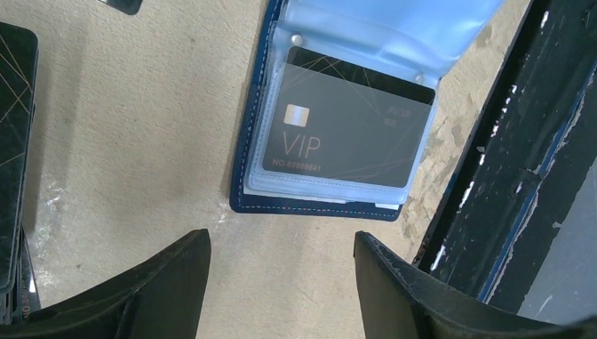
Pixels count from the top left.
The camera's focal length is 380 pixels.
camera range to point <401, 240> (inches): 9.2
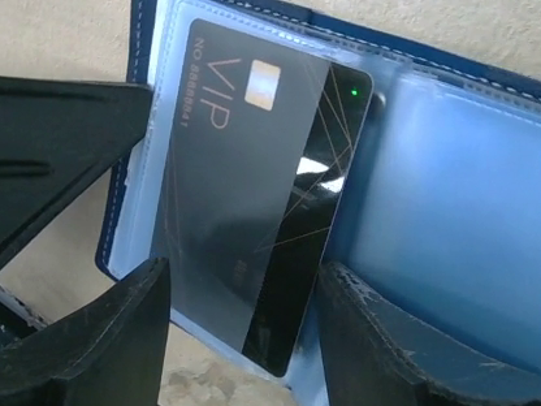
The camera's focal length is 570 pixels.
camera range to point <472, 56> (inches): 4.9
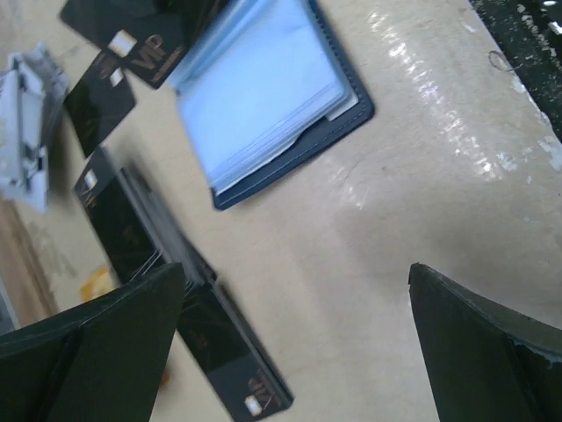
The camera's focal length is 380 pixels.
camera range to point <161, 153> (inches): 10.3
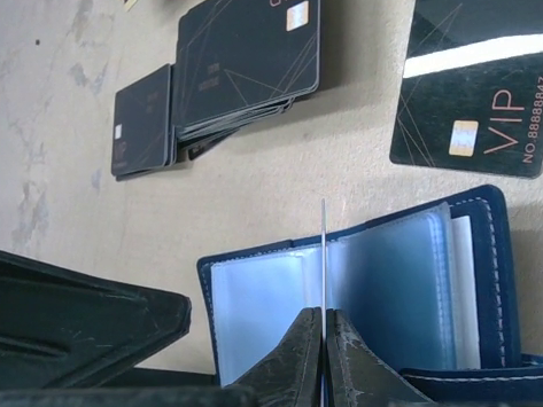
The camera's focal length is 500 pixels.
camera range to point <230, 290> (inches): 8.7
